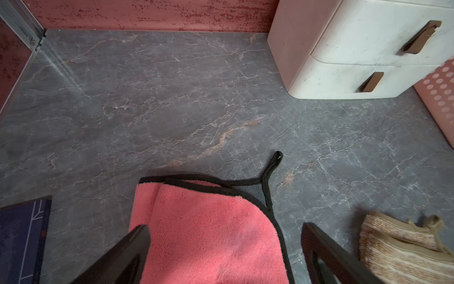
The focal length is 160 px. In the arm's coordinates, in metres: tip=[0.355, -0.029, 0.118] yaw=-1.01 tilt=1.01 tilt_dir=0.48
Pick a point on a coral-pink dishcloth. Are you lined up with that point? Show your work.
Coral-pink dishcloth: at (215, 240)
Where the gripper would land if lowered straight down: (215, 236)
Offset right in the picture ≈ 0.000 m
Offset up in the picture ≈ -0.004 m
Picture right, in the arm's axes = (cos(yaw), sin(yaw)) = (cos(-1.01), sin(-1.01)) = (0.532, -0.847)
Picture up, in the arm's axes = (-sin(yaw), cos(yaw)) = (0.847, 0.532)
Move = offset right · picture right + offset up · picture up = 0.000 · (0.532, -0.847) + (-0.004) · (0.847, 0.532) = (-0.003, -0.002) m
Goal = tip + move = (0.355, -0.029) + (-0.003, -0.002) = (0.352, -0.031) m
Distance to move = √((-0.003)² + (-0.002)²) = 0.004 m
Lined up (within 0.02 m)? 0.004 < 0.02, so yes
